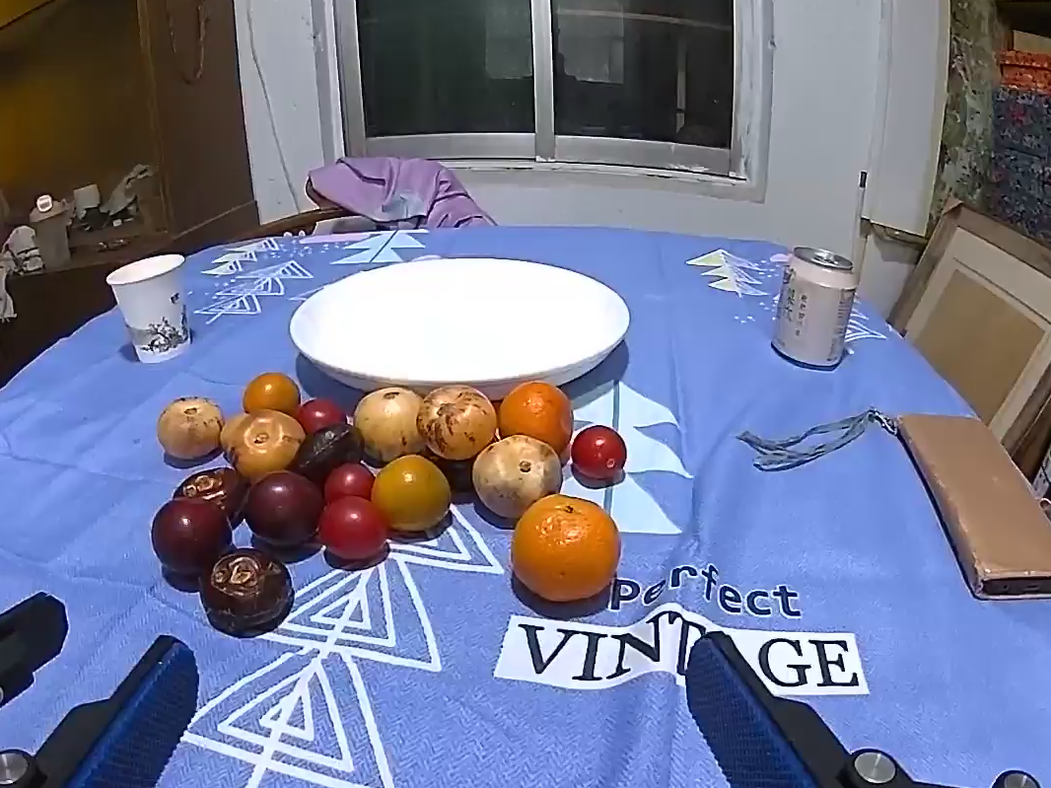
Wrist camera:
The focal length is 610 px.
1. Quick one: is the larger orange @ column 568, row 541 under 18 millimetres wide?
No.
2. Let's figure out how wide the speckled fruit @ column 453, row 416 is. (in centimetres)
About 3.9 centimetres.
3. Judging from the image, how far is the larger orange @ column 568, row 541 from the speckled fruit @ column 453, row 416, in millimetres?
About 91 millimetres.
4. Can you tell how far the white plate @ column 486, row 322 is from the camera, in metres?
About 0.497 metres.
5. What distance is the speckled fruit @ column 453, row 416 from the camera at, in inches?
About 11.7 inches.
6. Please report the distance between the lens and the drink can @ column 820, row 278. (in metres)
About 0.394 metres.
